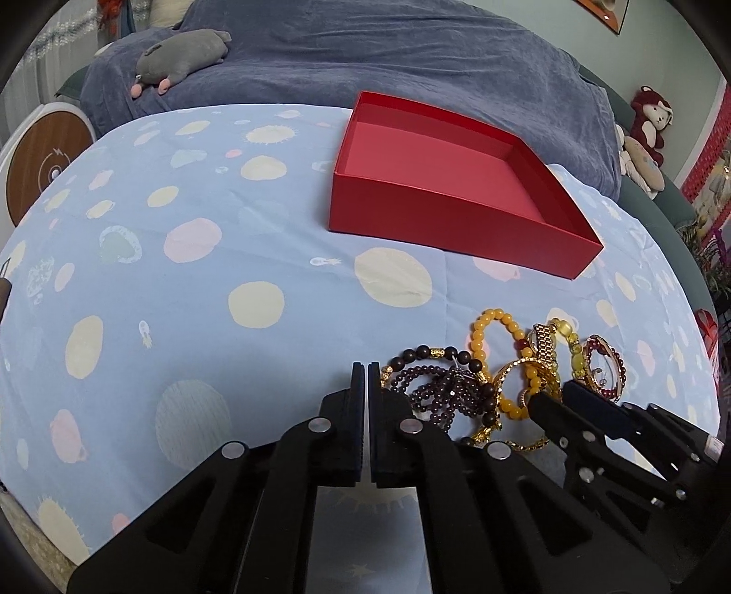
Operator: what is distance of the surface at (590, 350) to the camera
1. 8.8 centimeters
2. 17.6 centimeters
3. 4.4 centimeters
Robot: 2
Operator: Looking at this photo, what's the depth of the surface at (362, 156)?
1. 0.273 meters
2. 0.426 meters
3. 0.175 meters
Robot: 1
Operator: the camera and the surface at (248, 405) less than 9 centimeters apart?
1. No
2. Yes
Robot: 1
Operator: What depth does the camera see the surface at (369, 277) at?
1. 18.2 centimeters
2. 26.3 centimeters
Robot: 1
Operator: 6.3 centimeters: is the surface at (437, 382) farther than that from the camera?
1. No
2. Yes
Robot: 2
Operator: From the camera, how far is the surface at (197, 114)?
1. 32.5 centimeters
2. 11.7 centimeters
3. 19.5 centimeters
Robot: 1
